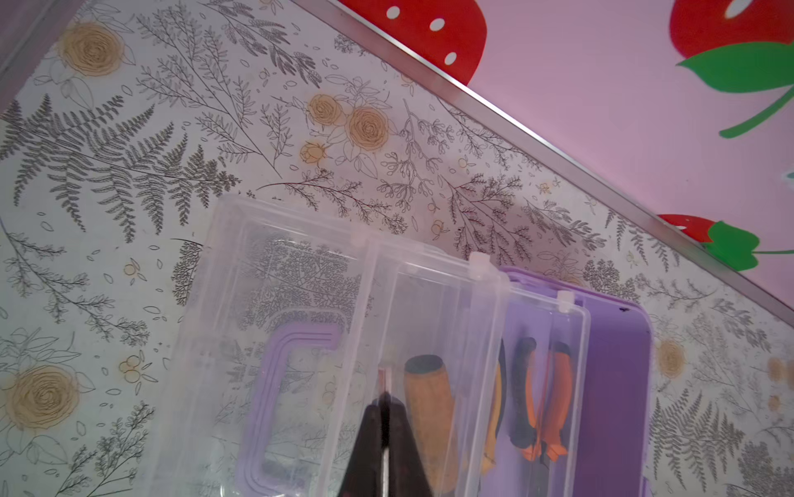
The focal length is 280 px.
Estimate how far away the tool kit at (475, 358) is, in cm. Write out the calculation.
Physical size: about 36.8 cm
Endpoints: (176, 345), (648, 366)
Apparent size = sqrt((648 - 176)^2 + (366 - 345)^2) = 472 px
Distance from the camera = focal length * physical size / apparent size = 280 * 36.8 / 472 = 21.8 cm
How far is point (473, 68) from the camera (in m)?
0.282
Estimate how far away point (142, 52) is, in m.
0.221
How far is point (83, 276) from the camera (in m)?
0.201
